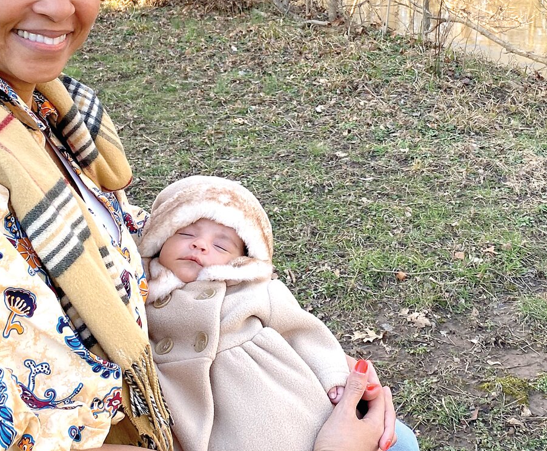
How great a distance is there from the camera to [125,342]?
1.29m

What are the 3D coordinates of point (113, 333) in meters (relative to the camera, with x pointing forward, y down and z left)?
(1.27, 0.18, 0.26)

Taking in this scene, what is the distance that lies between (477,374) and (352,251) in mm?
1109

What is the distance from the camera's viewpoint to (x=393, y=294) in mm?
3822

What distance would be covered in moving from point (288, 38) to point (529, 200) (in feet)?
13.4

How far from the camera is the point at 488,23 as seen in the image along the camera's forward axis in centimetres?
816

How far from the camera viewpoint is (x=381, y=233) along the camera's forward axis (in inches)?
170

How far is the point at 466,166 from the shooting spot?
5.08 meters

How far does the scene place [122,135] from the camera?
5.92m

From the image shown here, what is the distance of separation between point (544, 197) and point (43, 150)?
3.89 metres

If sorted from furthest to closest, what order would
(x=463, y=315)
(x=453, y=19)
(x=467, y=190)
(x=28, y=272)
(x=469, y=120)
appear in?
(x=453, y=19) > (x=469, y=120) > (x=467, y=190) > (x=463, y=315) > (x=28, y=272)

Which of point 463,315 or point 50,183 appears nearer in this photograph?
point 50,183

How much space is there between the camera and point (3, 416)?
3.78 feet

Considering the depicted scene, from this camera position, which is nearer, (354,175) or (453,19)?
(354,175)

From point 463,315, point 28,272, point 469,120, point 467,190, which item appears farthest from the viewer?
point 469,120

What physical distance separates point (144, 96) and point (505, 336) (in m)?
4.29

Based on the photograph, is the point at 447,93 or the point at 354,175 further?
the point at 447,93

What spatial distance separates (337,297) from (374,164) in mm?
1651

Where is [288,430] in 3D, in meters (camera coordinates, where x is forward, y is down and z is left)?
(1.64, 0.43, -0.03)

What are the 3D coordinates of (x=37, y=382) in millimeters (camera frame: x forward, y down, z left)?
(1186, 236, 356)

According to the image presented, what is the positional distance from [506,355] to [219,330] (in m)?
1.99

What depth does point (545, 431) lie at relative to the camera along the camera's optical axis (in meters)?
2.88

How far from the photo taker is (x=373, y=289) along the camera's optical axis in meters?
3.87
